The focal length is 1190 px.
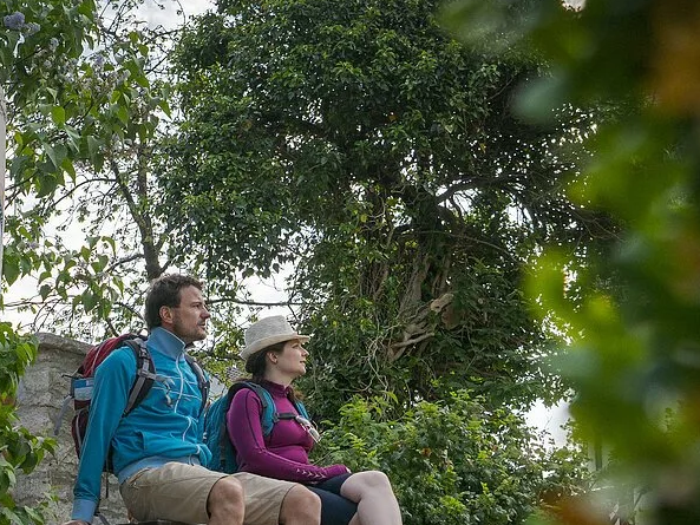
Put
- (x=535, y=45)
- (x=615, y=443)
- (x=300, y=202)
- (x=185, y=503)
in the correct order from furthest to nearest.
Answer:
(x=300, y=202) > (x=185, y=503) > (x=535, y=45) > (x=615, y=443)

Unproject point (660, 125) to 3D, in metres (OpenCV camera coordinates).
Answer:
(0.22, -0.10, 0.87)

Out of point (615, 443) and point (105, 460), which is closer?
point (615, 443)

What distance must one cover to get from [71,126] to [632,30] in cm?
477

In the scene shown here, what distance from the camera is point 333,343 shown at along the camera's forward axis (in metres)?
10.7

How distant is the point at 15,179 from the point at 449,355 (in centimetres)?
696

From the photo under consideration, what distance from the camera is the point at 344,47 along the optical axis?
1168 centimetres

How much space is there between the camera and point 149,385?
462 cm

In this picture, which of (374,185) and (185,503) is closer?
(185,503)

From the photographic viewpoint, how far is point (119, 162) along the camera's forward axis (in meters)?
12.7

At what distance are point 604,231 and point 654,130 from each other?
11.4 metres

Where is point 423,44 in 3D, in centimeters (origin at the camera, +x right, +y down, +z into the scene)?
(71, -213, 1185)

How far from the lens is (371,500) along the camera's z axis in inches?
180

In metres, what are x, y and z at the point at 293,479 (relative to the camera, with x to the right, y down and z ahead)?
(-0.23, 0.86, 4.68)

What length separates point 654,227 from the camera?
0.85 m

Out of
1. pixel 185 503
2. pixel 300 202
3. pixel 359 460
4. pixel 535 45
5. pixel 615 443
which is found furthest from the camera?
pixel 300 202

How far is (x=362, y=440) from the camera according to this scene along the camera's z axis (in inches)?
244

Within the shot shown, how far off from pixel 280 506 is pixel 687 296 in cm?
384

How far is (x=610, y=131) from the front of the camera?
91cm

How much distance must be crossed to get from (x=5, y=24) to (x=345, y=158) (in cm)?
665

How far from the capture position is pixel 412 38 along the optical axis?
11.9 meters

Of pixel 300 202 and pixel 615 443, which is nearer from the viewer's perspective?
pixel 615 443

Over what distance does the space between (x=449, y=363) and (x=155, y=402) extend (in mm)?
7202
